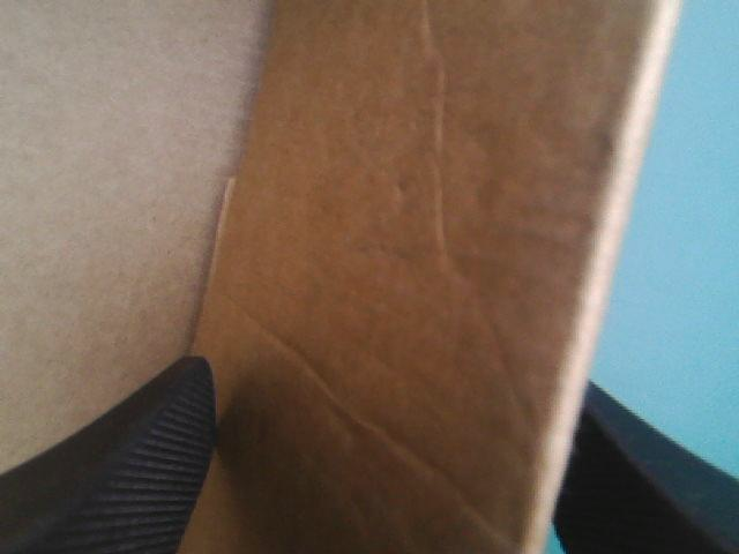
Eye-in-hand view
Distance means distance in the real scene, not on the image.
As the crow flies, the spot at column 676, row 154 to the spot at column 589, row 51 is 12.8 centimeters.
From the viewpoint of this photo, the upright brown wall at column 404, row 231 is 9.0 centimeters away.
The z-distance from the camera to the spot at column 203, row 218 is 15.4 centimeters.
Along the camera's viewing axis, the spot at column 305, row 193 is 11.6 centimeters out.
